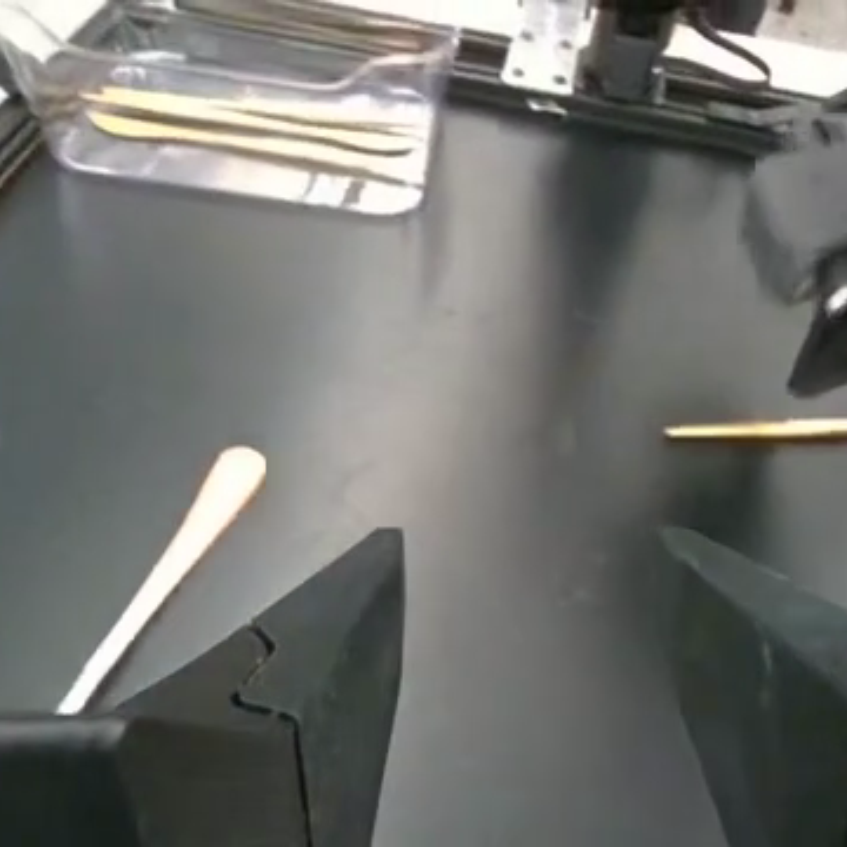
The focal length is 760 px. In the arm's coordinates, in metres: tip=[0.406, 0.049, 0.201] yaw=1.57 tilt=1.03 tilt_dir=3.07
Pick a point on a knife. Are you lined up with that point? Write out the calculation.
Knife: pixel (782, 431)
Where the gripper would land if it went straight down: (427, 845)
Offset right in the picture ≈ 0.178 m
Offset up in the picture ≈ 0.193 m
Picture right, in the arm's axes = (cos(yaw), sin(yaw)) = (cos(1.57), sin(1.57)) = (0.001, 1.000)
Picture up, in the arm's axes = (-sin(yaw), cos(yaw)) = (-1.000, 0.001)
Move = offset right × picture right + offset up × picture up = 0.178 × (0.001, 1.000) + 0.193 × (-1.000, 0.001) = (-0.193, 0.178) m
New position = tip + move = (0.406, 0.049) + (-0.193, 0.178) = (0.213, 0.227) m
Distance to move = √((-0.193)² + 0.178²) = 0.263 m
Lined up (within 0.02 m)? 0.263 ≥ 0.02, so no
